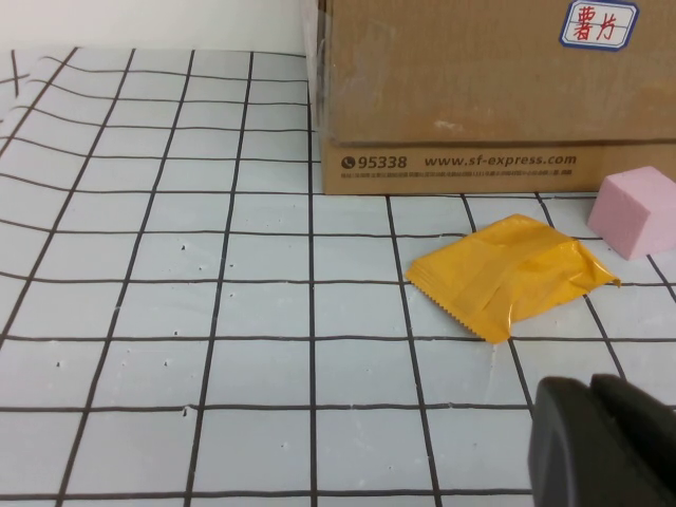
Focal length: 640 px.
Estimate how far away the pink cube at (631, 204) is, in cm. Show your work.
Actual size: about 5.1 cm
Opposite edges: (631, 170), (631, 259)
Apparent size = 259 - 170 = 89 px
Depth = focal length * actual size / apparent size = 640 * 5.1 / 89 = 36.7 cm
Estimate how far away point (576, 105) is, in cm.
35.8
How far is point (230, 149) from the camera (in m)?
0.432
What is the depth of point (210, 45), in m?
0.540
